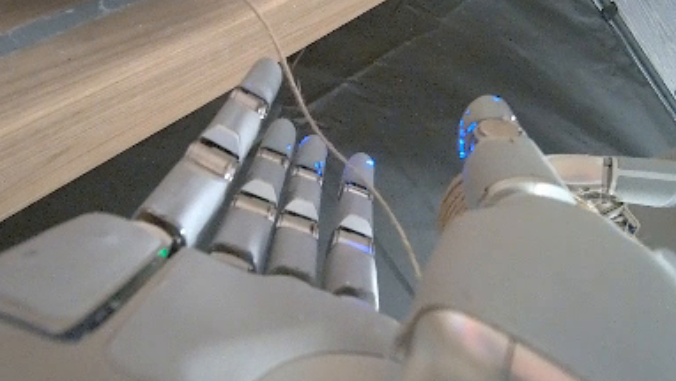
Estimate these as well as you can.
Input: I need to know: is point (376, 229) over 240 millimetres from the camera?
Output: yes
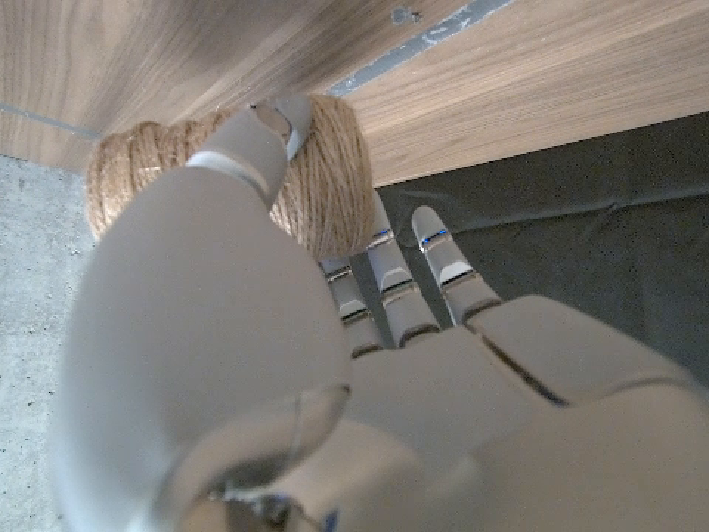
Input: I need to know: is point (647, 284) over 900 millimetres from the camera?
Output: no
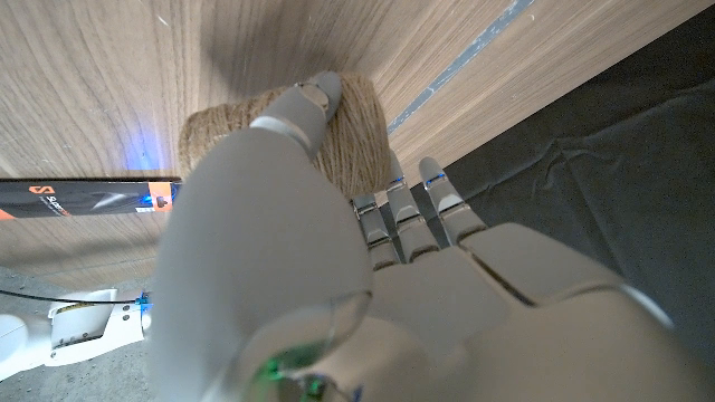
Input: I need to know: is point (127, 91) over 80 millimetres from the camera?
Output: yes
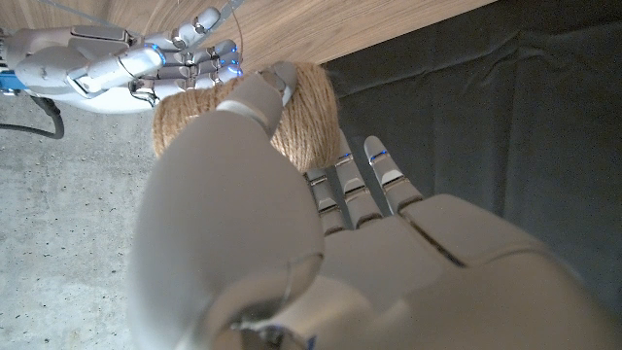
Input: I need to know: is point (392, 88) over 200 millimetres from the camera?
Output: yes
